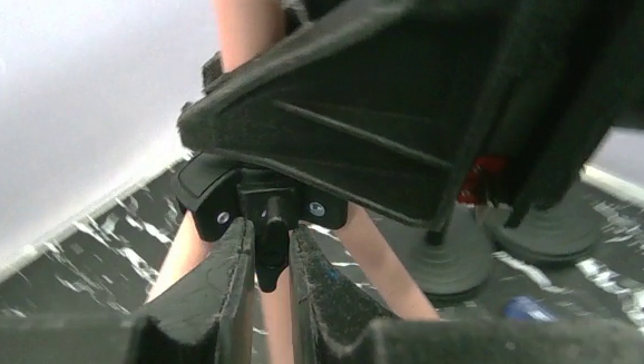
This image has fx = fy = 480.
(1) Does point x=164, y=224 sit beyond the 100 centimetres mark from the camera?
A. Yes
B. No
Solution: B. No
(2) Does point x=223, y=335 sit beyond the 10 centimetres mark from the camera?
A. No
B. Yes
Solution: A. No
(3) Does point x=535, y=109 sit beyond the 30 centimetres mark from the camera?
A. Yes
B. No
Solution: B. No
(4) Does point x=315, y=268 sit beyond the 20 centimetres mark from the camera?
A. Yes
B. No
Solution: B. No
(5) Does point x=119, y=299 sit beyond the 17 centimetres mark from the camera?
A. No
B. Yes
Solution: B. Yes
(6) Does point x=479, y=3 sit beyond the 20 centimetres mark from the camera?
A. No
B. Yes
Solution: A. No
